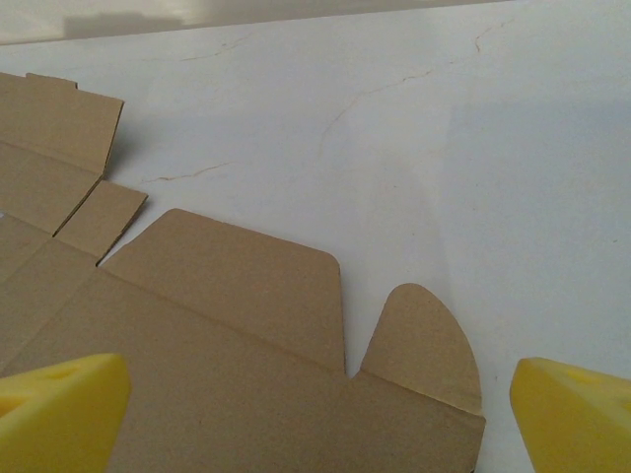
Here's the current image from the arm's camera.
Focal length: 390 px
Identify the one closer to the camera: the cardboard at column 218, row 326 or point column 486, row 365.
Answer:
Point column 486, row 365.
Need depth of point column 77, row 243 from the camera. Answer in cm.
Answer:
23.6 centimetres.
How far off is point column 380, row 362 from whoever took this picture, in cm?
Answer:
16.1 centimetres.
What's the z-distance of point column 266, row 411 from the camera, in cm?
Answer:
15.6 centimetres.
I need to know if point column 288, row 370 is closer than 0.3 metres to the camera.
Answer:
Yep.
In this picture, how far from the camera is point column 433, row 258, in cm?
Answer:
18.8 centimetres.
